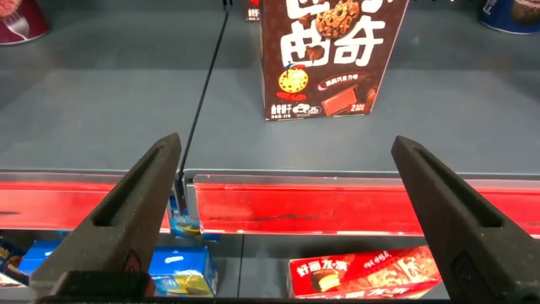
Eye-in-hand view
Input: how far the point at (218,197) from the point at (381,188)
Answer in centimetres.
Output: 11.4 centimetres
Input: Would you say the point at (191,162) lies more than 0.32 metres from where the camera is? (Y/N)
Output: N
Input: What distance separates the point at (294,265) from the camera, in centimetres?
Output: 44.5 centimetres
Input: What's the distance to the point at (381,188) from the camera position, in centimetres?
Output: 19.0 centimetres
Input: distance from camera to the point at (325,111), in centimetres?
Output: 23.2 centimetres
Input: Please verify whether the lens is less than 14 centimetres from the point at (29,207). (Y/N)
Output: N
